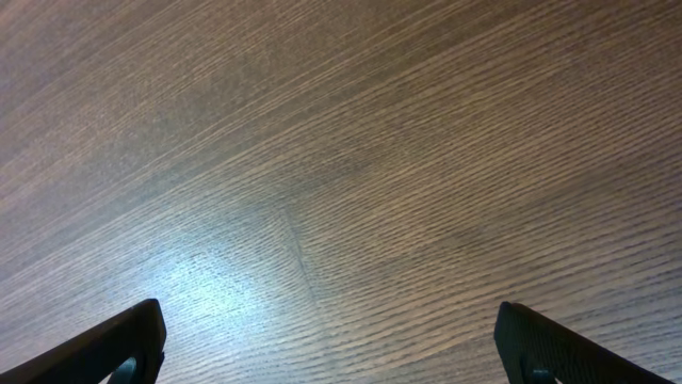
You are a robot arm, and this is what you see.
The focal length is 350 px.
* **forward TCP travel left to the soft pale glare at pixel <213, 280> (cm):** 10
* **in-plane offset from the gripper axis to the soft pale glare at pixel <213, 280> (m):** left by 0.08, down by 0.07
